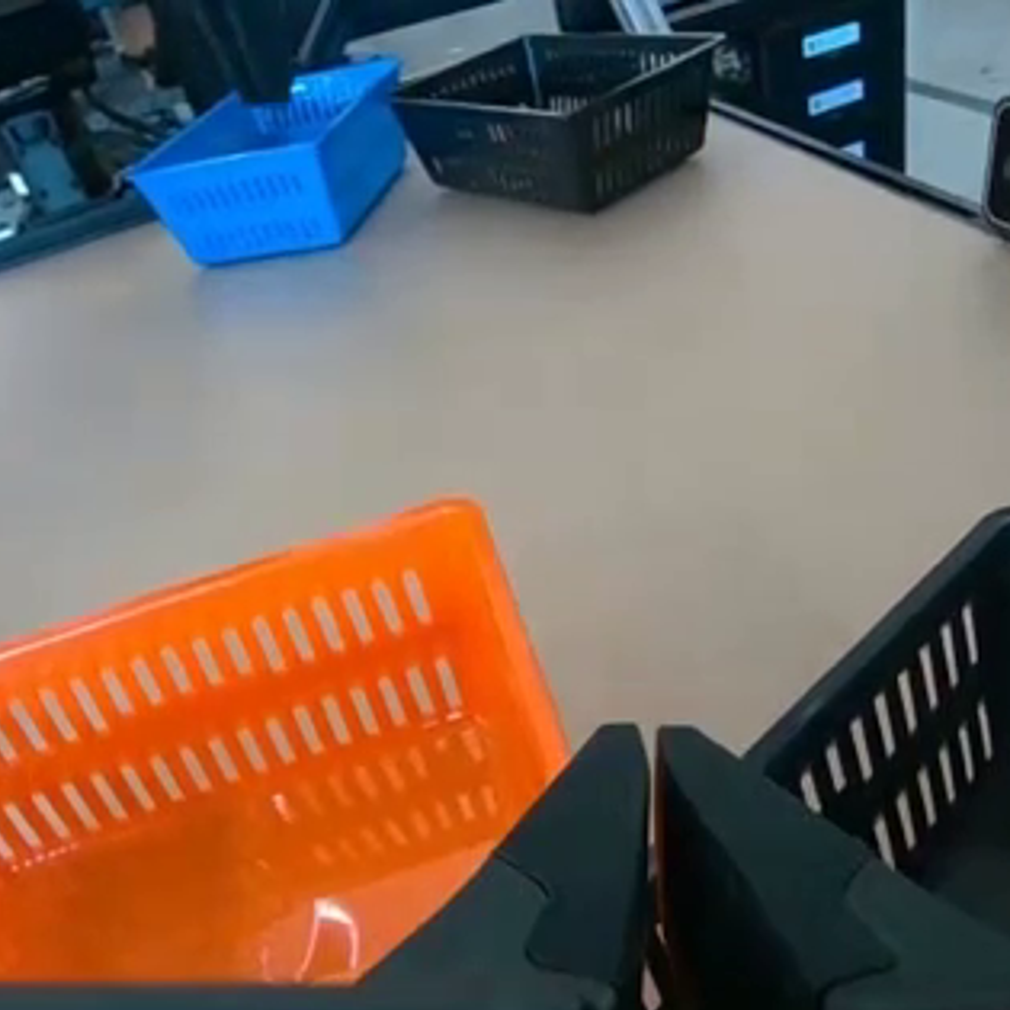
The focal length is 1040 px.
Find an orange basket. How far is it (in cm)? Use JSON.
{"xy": [193, 790], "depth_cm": 24.7}
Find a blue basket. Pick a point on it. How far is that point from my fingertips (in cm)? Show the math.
Where the fingertips would meet: at (650, 769), depth ≈ 11.0 cm
Blue basket: at (264, 181), depth ≈ 50.7 cm
Forward = object depth − fingertip depth = 50.7 − 11.0 = 39.7 cm
Right of the fingertips ≈ -15.2 cm
Down from the fingertips ≈ -21.8 cm
Total distance = √(forward² + right² + down²) = √(39.7² + (-15.2)² + (-21.8)²) = 47.8 cm
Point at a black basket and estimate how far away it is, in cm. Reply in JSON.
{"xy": [556, 123], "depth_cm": 47.1}
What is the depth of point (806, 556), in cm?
27.9
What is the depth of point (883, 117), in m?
0.745
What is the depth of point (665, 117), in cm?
50.8
